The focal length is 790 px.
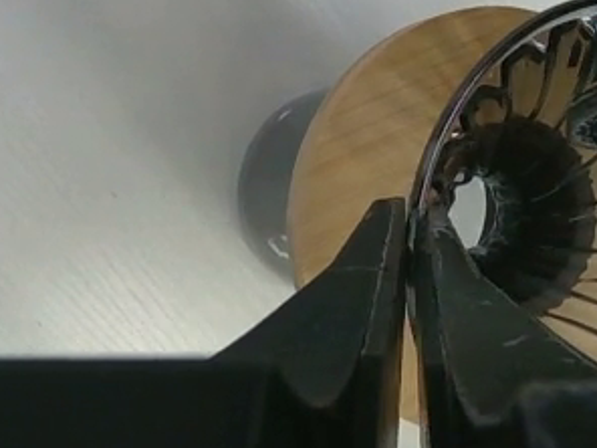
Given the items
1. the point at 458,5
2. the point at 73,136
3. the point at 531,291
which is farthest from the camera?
the point at 458,5

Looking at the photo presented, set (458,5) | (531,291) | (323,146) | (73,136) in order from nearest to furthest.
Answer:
(323,146), (531,291), (73,136), (458,5)

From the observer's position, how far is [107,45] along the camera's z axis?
311mm

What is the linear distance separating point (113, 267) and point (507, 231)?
6.43 inches

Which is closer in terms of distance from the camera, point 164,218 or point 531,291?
point 531,291

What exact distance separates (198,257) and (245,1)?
4.22 inches

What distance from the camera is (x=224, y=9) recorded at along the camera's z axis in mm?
323

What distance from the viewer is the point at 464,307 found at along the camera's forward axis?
0.10m

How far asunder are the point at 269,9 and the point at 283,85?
33mm

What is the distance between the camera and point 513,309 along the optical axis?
93mm

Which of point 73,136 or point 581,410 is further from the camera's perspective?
point 73,136

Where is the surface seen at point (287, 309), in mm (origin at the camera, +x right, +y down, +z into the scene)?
(-1, 10, 97)

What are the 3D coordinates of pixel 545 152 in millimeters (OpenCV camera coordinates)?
(66, -19, 205)

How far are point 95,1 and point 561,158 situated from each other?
192mm

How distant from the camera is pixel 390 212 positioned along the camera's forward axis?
136mm

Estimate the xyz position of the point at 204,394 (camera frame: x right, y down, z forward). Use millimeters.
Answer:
(-4, 8, 39)

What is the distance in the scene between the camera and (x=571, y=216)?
0.22 metres

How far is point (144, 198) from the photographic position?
323 millimetres

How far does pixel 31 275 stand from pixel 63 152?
0.155 ft

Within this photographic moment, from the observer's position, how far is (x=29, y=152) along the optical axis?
30.7cm

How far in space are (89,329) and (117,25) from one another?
0.388 feet

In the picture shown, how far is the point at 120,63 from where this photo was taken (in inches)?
12.32
